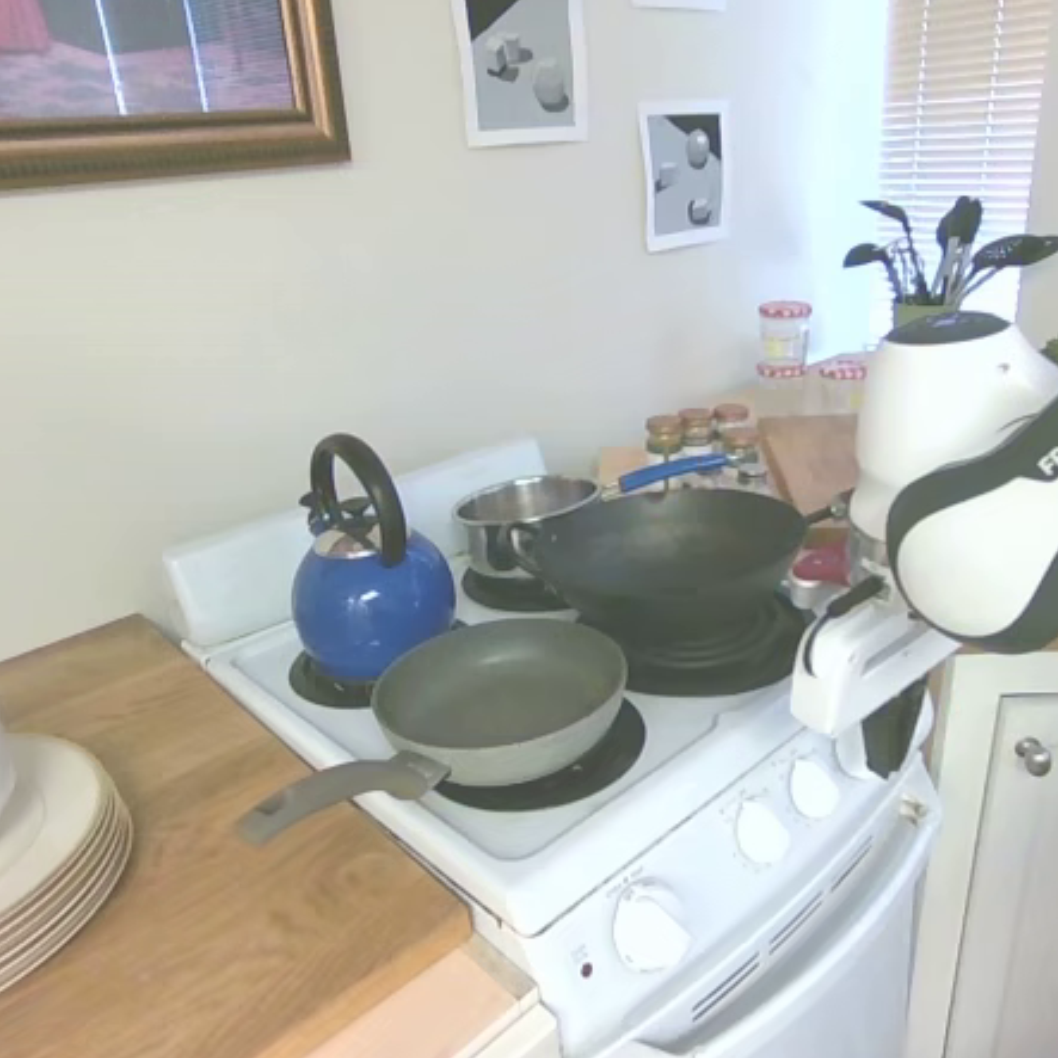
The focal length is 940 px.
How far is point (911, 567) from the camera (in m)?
0.468
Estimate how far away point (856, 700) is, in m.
0.607
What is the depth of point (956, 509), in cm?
44.5
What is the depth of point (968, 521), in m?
0.440
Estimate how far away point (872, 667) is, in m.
0.606
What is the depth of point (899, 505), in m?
0.483
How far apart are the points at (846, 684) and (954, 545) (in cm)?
17.1
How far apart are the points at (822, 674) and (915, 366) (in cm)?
19.7
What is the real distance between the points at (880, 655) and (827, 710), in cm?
5.3
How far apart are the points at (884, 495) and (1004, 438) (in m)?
0.093
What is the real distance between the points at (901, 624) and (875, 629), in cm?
2.8
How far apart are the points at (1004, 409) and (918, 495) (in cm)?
9.9
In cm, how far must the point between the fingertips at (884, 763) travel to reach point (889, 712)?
7.3
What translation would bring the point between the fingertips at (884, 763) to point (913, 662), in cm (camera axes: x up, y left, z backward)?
8.8, 0.8, 7.6
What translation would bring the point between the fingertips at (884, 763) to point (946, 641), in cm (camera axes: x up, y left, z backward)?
10.0, -2.3, 5.7
